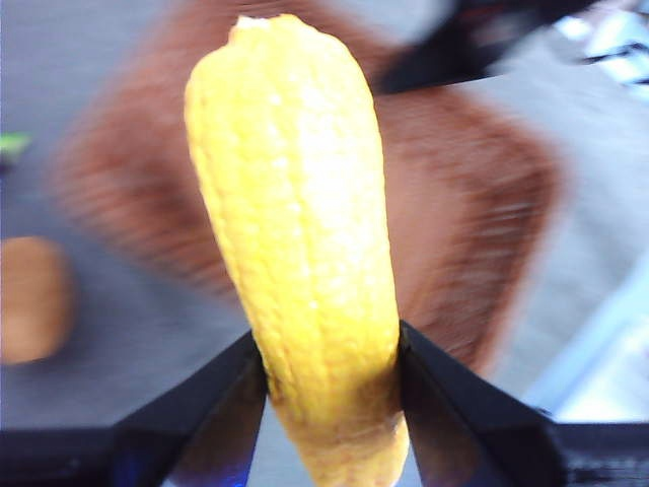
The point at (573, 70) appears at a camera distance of 0.787 meters.
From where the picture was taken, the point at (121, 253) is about 0.408 meters away.
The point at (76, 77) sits 0.492 meters from the camera.
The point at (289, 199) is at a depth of 0.111 meters.
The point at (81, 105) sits 0.475 meters from the camera.
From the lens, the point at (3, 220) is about 0.394 meters away.
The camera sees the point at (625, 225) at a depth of 0.623 meters.
